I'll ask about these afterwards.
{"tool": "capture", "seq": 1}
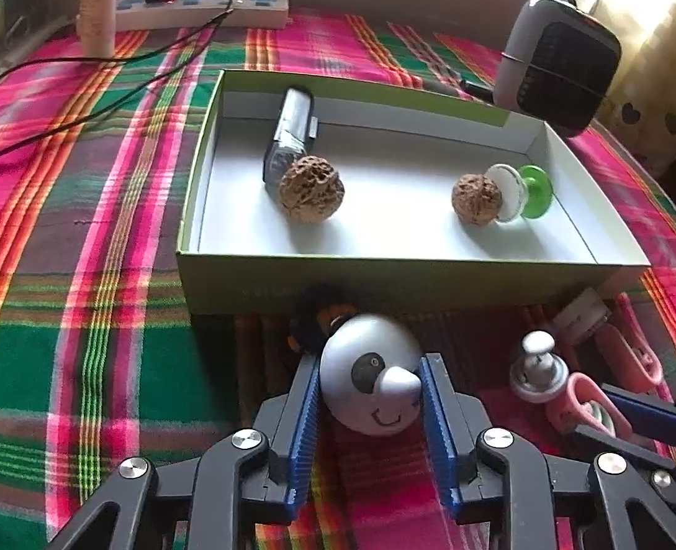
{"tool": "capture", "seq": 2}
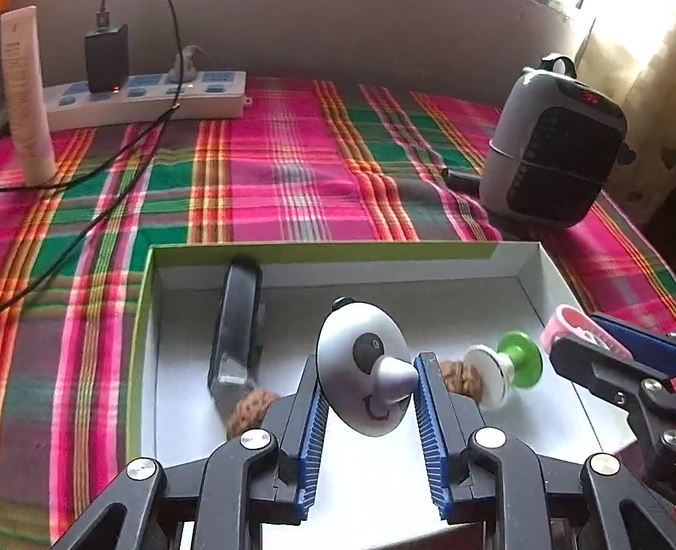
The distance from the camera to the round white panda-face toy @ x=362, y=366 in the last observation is 104 millimeters.
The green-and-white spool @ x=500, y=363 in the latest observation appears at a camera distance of 167 millimeters.
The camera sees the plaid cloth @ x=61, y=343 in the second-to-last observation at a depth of 120 millimeters.
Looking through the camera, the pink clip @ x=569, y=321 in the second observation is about 147 millimeters away.
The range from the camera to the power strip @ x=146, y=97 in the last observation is 309 millimeters.
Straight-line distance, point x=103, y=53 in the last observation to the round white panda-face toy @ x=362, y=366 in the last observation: 383 millimeters.
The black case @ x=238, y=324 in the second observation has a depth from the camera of 167 millimeters.
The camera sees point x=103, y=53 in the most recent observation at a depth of 278 millimeters.
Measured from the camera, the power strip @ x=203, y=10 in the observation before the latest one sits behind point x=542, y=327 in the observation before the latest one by 152 millimeters.
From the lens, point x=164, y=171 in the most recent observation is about 273 millimeters away.
